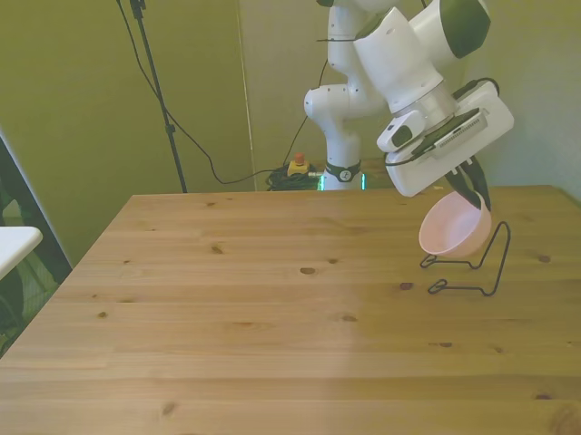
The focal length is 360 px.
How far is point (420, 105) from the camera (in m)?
0.513
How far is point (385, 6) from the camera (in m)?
0.703
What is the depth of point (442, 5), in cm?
52.5
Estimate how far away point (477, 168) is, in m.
0.563
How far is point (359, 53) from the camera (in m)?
0.524
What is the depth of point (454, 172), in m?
0.565
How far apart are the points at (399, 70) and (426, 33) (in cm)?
9.6
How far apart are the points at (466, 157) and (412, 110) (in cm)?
11.8
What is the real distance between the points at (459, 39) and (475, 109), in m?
0.104
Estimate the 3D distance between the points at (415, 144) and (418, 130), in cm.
2.3
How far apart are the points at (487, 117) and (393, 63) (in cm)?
17.0
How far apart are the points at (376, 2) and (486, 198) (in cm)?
43.1
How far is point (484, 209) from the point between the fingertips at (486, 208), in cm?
1.4
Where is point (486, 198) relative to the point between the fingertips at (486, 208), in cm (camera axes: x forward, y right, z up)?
-1.5, -0.8, 1.6
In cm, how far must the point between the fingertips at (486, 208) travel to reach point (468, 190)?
5.0
